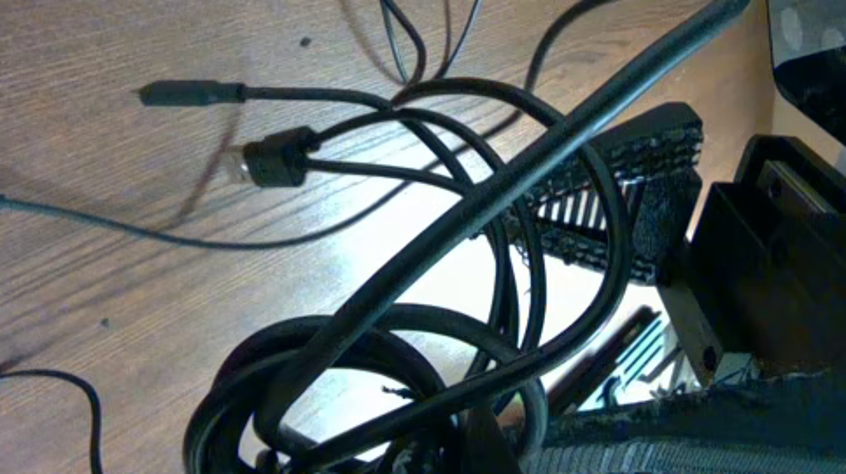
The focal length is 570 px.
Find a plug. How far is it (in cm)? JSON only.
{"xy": [167, 93], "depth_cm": 27.0}
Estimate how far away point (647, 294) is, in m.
0.676
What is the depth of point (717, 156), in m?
0.722
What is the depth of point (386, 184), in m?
0.373
